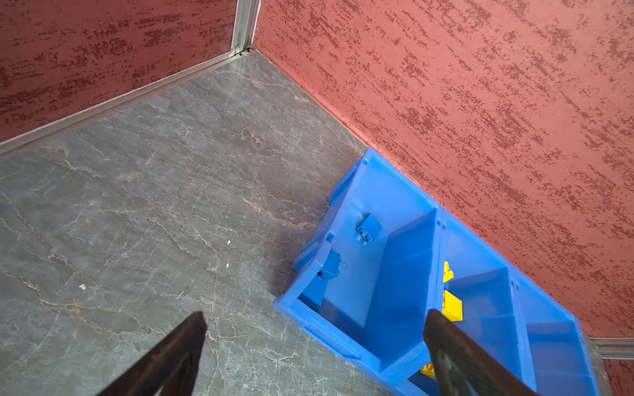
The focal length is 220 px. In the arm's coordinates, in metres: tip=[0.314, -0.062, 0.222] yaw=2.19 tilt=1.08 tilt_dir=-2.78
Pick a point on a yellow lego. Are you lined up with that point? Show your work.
Yellow lego: at (452, 304)
Going straight down, the gripper lands at: (232, 338)
Gap right in the image ≈ 0.345 m
Gap up in the image ≈ 0.045 m
Image right, in the arm's axes = (cos(yaw), sin(yaw)) = (cos(2.19), sin(2.19)) = (-0.580, 0.814)
Image up, in the arm's axes = (-sin(yaw), cos(yaw)) = (-0.814, -0.580)
Move = gap right × image right + gap up × image up = 0.345 × (-0.580, 0.814) + 0.045 × (-0.814, -0.580) = (-0.237, 0.255) m
Target = tip + move = (0.314, -0.062) + (-0.237, 0.255) = (0.077, 0.193) m
Distance to move = √((-0.237)² + 0.255²) = 0.348 m
Lined up (within 0.02 m)? 0.348 ≥ 0.02, so no
